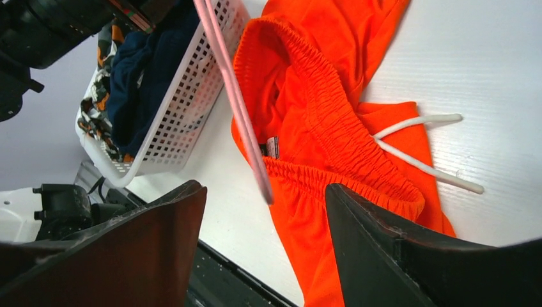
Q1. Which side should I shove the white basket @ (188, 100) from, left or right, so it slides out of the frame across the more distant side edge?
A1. left

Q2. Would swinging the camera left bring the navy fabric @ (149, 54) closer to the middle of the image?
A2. yes

